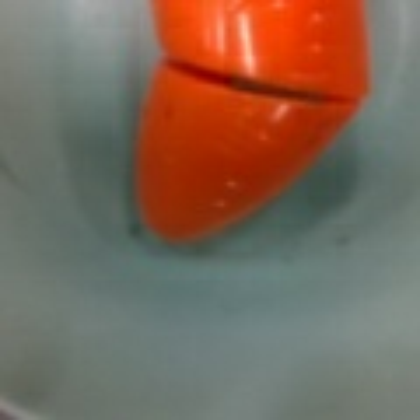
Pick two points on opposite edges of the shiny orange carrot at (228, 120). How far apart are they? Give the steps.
Actual size ≈ 3.4 cm
Opposite edges: (145, 120), (348, 120)
Size in the image = 348 - 145 = 203 px
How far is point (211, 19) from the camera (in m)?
0.079
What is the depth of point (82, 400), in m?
0.092
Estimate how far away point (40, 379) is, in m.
0.091
